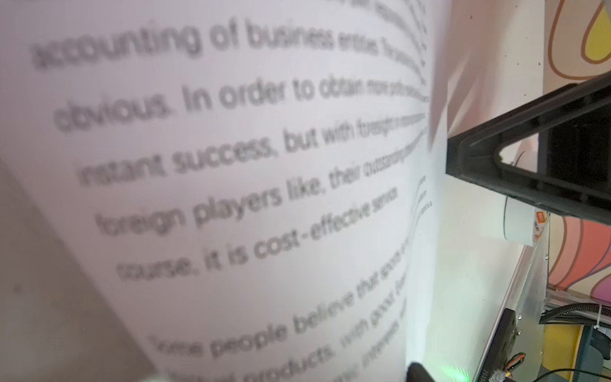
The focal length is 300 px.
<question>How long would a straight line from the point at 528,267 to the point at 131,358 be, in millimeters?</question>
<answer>489 mm</answer>
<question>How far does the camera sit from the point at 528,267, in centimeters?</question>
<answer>40.7 cm</answer>
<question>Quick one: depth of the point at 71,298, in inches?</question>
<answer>2.5 in</answer>
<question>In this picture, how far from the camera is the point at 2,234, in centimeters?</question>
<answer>5.6 cm</answer>
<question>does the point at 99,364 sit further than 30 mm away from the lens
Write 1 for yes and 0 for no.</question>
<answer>1</answer>
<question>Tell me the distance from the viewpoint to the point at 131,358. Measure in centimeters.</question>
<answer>7.3 cm</answer>
